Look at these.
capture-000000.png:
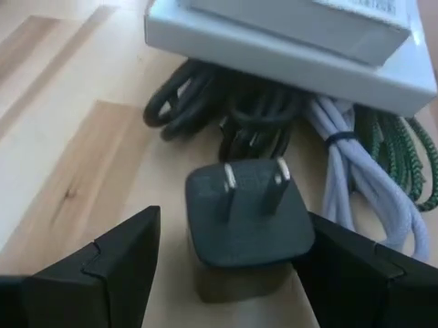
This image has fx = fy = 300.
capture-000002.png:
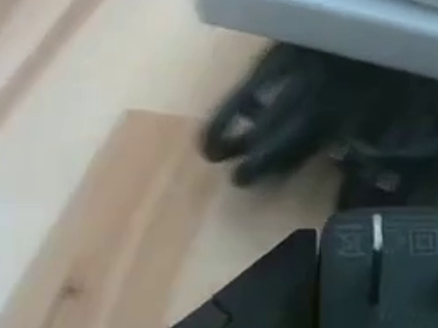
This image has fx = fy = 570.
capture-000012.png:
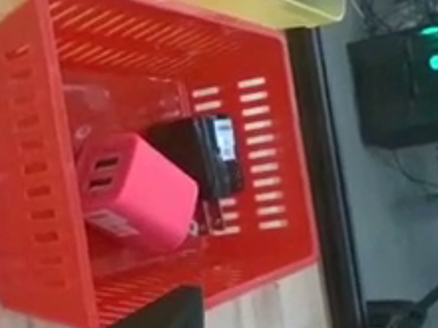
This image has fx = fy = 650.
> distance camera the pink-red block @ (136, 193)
Roughly 24.5 centimeters.
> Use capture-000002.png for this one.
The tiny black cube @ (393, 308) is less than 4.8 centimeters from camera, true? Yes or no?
no
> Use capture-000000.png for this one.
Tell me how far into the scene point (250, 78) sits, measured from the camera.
Looks like 12.7 centimeters.
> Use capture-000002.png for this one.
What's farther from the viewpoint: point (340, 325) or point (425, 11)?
Point (425, 11), by depth.
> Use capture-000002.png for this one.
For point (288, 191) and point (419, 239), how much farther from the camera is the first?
Close to 6.4 centimeters.
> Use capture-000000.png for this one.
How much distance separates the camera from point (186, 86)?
The depth is 12.4 centimeters.
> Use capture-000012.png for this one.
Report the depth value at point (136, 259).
27.0 centimeters, roughly.
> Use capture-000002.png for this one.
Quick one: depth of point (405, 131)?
Maybe 12.2 centimeters.
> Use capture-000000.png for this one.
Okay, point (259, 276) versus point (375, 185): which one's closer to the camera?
Point (259, 276), it seems.
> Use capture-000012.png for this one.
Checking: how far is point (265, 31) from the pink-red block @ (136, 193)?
I'd say 10.6 centimeters.
